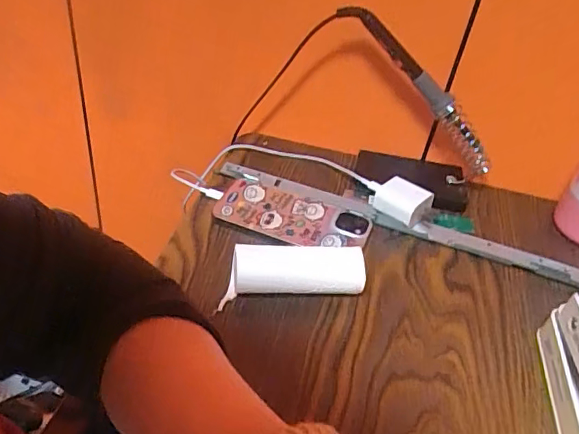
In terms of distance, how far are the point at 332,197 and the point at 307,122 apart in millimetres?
129

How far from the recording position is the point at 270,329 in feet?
1.379

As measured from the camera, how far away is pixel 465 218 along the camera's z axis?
50.5cm

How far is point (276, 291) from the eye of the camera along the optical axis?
0.421 metres

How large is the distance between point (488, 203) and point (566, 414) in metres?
0.236

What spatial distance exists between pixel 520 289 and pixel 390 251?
0.115 metres

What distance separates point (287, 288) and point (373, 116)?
26.7cm

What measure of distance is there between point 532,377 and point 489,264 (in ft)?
0.371

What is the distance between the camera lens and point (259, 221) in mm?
478

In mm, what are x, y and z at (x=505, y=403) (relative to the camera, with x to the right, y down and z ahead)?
(154, 132, 377)

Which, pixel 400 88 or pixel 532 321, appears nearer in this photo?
pixel 532 321

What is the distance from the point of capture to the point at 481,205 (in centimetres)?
53.9

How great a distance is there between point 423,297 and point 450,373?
70 mm

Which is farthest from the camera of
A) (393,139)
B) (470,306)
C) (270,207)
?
(393,139)

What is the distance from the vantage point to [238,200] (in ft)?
1.640

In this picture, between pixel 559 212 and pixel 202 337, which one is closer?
pixel 202 337

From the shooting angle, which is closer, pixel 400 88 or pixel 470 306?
pixel 470 306

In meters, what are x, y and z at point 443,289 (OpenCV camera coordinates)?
(0.130, 0.062, 0.448)

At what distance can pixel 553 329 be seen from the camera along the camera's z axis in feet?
1.331

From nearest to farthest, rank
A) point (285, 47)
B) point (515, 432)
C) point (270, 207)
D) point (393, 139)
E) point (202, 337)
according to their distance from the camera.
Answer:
1. point (202, 337)
2. point (515, 432)
3. point (285, 47)
4. point (270, 207)
5. point (393, 139)

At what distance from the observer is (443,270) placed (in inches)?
18.26

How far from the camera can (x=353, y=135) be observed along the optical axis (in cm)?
64.0

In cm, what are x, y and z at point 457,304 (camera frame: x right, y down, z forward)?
(13.9, 7.3, 44.0)
